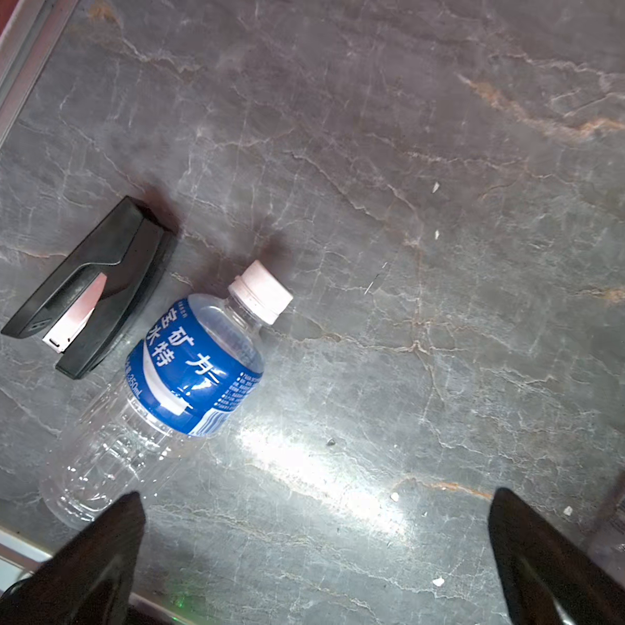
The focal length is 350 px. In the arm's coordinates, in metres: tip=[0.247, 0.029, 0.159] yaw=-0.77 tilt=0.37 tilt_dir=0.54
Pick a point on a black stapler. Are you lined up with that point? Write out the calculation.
Black stapler: pixel (91, 292)
Going straight down, the gripper lands at: (295, 361)
Gap right in the image: about -0.116 m
Gap up in the image: about 0.048 m
Image right, in the arm's axes = (cos(yaw), sin(yaw)) = (cos(-0.77), sin(-0.77)) = (0.718, -0.696)
Image up, in the arm's axes = (-sin(yaw), cos(yaw)) = (0.696, 0.718)
Move = gap right * image right + gap up * image up = -0.116 * (0.718, -0.696) + 0.048 * (0.696, 0.718) = (-0.050, 0.115) m
Goal = tip + move = (0.247, 0.029) + (-0.050, 0.115) = (0.197, 0.144) m
Distance to move = sqrt((-0.050)^2 + 0.115^2) = 0.125 m
Lined up (within 0.02 m)? 0.125 >= 0.02, so no
